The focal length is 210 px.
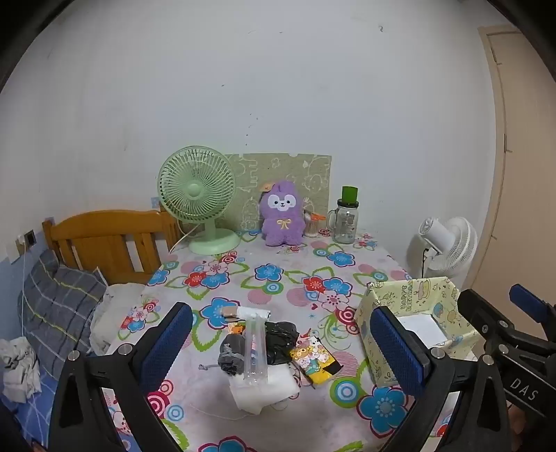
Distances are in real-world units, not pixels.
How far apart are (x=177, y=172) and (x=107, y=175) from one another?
19.64 inches

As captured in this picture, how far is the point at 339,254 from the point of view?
2.098 feet

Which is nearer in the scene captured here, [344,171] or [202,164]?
[202,164]

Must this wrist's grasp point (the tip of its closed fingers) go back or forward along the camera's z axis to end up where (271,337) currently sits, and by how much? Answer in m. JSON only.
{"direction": "forward", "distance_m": 0.168}

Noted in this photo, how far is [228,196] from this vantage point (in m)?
0.557

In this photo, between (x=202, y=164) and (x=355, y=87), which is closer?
(x=202, y=164)

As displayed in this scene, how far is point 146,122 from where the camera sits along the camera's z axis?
59.0 centimetres

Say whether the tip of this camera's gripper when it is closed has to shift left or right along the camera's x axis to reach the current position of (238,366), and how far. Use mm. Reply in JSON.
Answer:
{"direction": "left", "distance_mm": 57}

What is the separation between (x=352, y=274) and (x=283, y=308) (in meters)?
0.222

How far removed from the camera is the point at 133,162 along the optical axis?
0.645 meters

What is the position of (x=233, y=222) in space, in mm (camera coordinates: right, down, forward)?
(-177, -77, 794)

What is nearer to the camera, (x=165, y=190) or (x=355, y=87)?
(x=165, y=190)

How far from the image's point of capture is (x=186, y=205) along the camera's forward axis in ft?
1.706

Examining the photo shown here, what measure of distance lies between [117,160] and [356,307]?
0.964 metres

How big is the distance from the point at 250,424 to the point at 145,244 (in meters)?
0.790

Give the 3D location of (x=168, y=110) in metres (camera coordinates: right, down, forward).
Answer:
(-0.406, -0.477, 0.586)

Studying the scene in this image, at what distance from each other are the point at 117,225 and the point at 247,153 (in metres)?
0.617

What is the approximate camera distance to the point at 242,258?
613mm

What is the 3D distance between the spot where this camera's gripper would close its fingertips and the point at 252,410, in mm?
207

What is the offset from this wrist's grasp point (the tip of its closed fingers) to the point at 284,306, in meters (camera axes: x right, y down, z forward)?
(0.009, 0.097, 0.303)

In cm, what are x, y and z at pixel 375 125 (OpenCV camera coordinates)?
(36.4, -44.7, 67.0)

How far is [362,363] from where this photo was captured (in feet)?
0.965

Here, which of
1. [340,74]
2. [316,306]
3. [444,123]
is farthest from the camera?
[444,123]

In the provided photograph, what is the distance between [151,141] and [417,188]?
110.6 centimetres

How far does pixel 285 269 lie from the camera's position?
1.842 feet

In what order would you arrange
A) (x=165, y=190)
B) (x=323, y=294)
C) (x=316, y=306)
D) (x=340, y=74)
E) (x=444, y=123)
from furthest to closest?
(x=444, y=123) → (x=340, y=74) → (x=165, y=190) → (x=323, y=294) → (x=316, y=306)

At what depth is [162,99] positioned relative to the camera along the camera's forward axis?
1.841 feet
